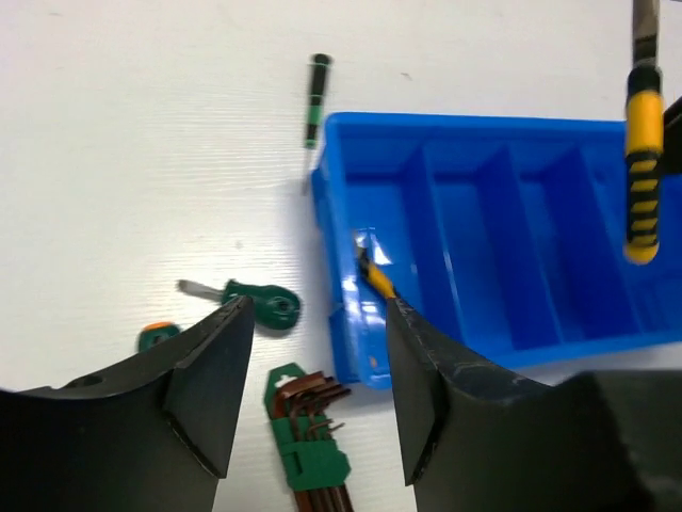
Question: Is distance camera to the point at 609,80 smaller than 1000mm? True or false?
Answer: true

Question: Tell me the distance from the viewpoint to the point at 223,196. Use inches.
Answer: Somewhere near 14.1in.

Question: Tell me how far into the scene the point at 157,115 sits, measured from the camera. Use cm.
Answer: Maybe 36.6cm.

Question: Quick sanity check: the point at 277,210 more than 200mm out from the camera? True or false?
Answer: true

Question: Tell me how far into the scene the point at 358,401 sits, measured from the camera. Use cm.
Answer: Close to 33.6cm.

